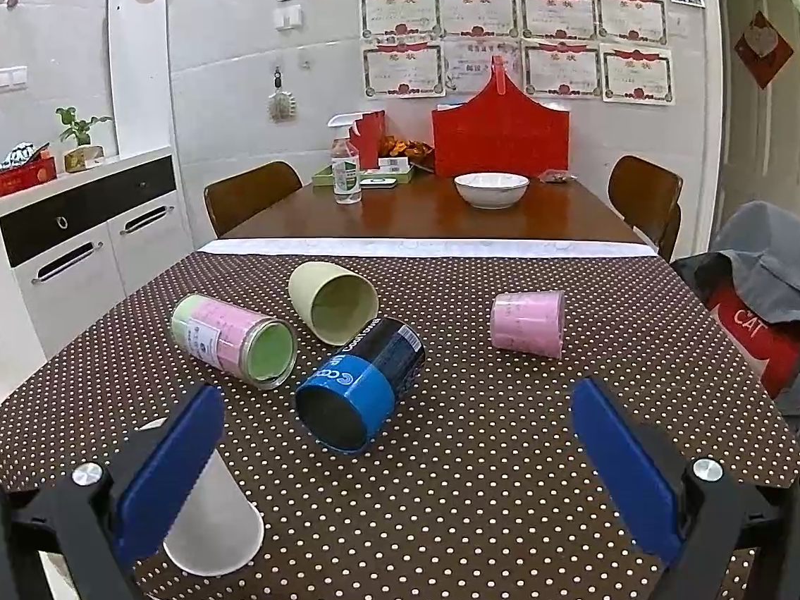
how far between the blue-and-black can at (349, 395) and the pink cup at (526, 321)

Approximately 19.0 centimeters.

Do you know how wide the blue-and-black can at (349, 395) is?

Approximately 6.2 centimeters.

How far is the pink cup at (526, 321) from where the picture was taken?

Approximately 39.8 centimeters.

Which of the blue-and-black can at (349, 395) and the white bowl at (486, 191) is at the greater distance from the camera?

The white bowl.

